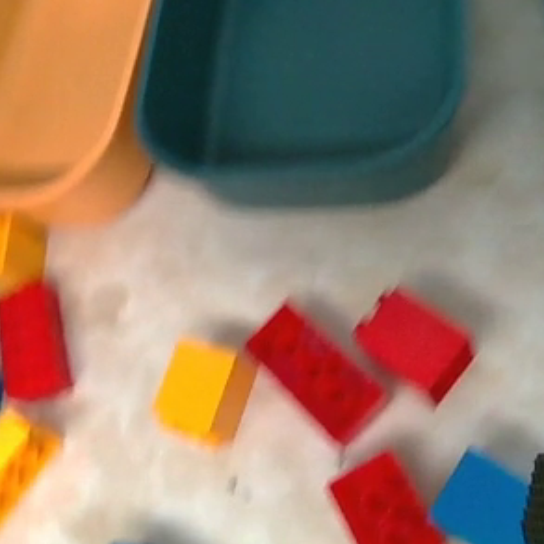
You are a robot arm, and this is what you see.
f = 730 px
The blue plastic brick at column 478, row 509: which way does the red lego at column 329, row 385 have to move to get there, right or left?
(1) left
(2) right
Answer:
2
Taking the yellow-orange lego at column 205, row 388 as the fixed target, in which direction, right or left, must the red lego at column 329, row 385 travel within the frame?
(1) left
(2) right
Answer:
1
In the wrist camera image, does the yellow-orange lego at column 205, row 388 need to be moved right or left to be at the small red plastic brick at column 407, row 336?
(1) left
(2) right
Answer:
2
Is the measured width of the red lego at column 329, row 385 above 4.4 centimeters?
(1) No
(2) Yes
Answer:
1
